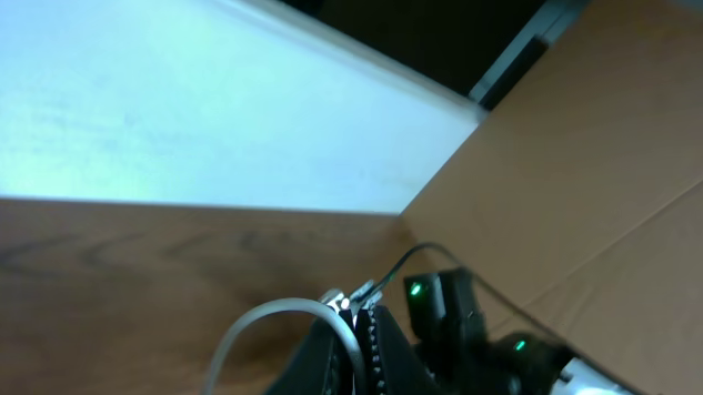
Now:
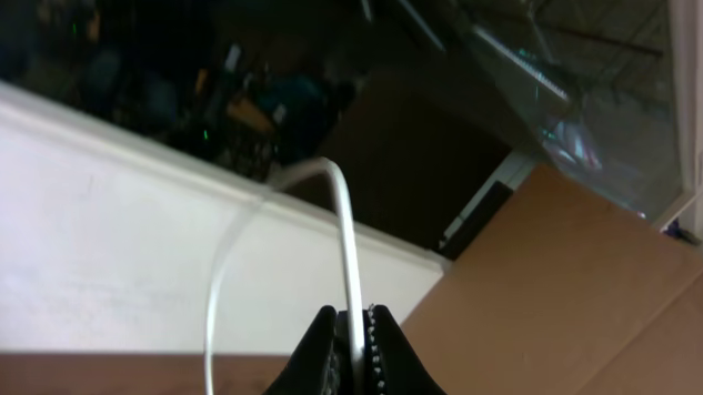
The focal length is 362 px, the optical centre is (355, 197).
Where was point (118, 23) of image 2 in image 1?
out of view
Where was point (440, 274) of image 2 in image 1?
[475, 125]
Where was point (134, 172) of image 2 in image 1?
out of view
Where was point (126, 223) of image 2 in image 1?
[86, 34]
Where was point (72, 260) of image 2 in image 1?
[32, 85]
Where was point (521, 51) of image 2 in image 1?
out of view
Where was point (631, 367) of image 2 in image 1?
[694, 214]
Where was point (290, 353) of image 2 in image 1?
[313, 209]
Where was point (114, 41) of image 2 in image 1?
out of view
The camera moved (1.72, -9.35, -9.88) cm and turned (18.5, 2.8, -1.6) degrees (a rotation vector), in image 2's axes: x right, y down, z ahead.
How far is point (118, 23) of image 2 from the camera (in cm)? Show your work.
Match in image 1: out of view, so can't triangulate
Depth ≈ 169.0 cm
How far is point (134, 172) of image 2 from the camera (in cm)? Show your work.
Match in image 1: out of view, so can't triangulate
Depth ≈ 48.4 cm
